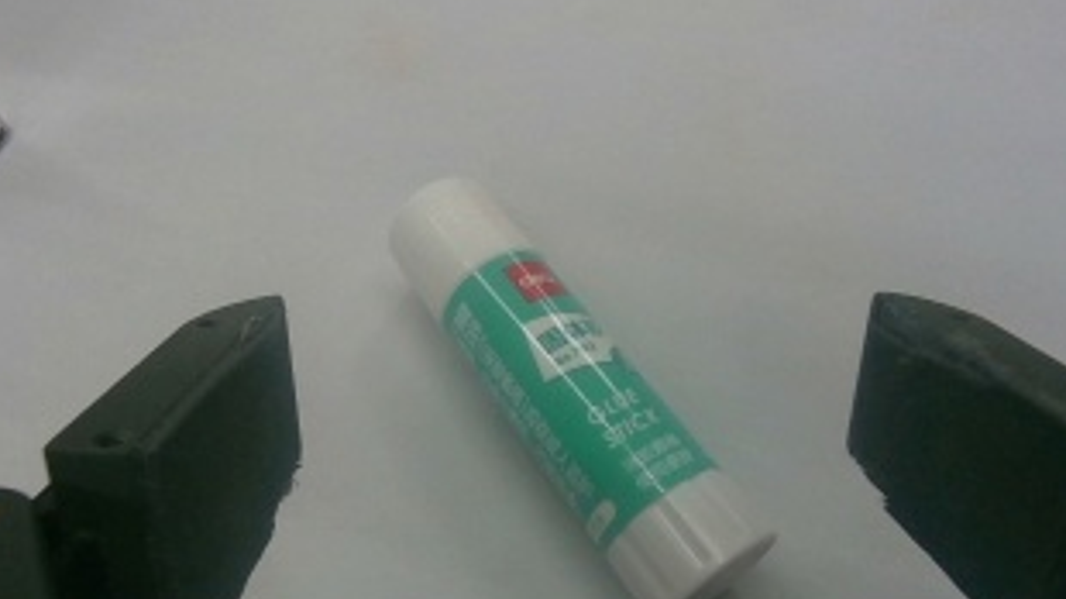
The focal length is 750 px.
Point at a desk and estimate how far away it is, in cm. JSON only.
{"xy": [861, 122], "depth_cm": 19.1}
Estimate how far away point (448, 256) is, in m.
0.150
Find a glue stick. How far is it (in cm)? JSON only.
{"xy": [575, 397], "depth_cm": 12.9}
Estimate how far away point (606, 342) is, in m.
0.138
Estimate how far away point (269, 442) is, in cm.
8.9
